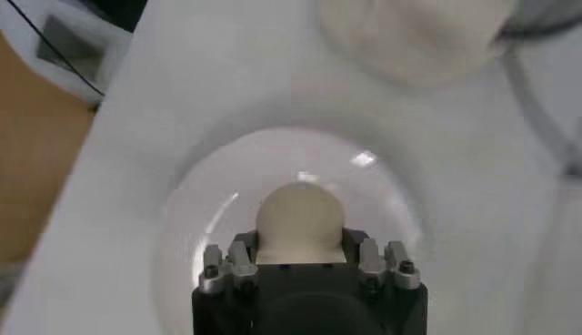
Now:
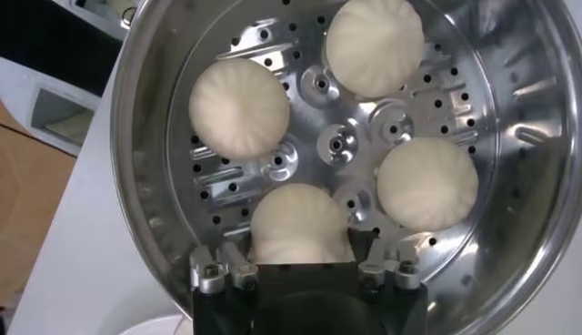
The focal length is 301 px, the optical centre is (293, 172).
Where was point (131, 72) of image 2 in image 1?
out of view
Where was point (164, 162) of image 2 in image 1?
out of view
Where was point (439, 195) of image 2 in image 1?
out of view
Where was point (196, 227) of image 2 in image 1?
out of view
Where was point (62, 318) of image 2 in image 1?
[139, 153]
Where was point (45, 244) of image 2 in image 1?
[120, 66]
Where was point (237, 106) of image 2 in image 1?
out of view
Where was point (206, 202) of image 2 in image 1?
out of view
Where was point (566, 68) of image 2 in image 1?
out of view
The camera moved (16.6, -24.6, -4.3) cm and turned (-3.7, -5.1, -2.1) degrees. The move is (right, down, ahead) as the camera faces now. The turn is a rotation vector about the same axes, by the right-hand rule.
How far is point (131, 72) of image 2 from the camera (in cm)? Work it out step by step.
Same point in image 1: out of view, so can't triangulate
Depth ≈ 17.8 cm
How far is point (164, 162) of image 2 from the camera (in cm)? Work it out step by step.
Same point in image 1: out of view, so can't triangulate
Depth ≈ 23.3 cm
